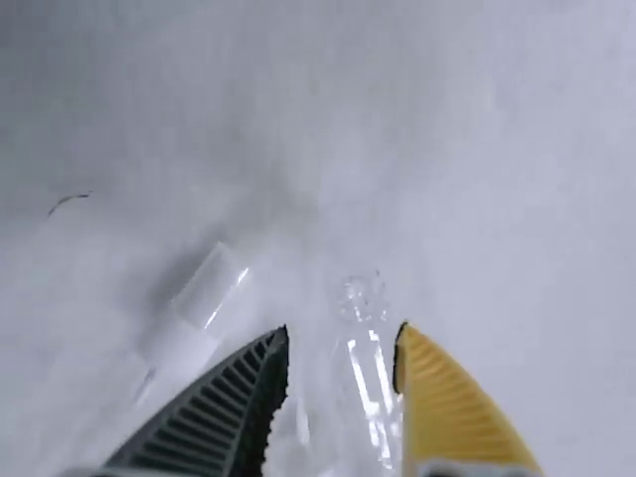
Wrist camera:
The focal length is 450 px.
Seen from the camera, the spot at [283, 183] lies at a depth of 15.5 centimeters.
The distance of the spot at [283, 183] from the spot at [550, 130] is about 10.4 centimeters.
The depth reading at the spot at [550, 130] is 17.2 centimeters.
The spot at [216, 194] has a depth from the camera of 15.1 centimeters.
